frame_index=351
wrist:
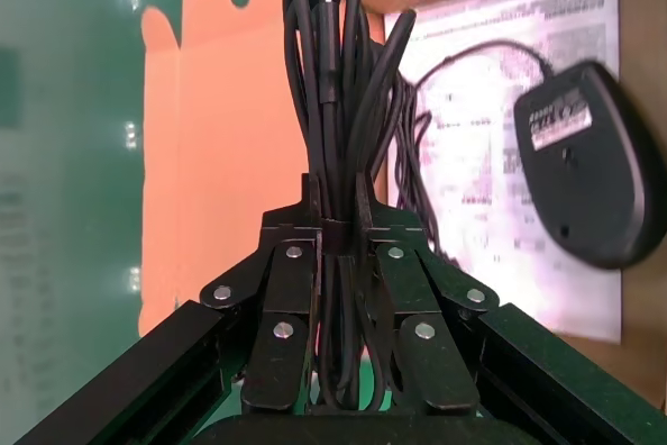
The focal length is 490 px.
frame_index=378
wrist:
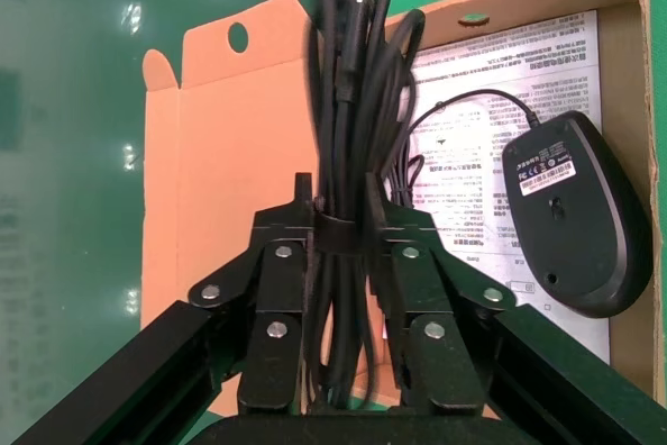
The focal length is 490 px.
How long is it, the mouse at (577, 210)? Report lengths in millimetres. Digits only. 106
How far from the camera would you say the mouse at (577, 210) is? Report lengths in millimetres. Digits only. 254
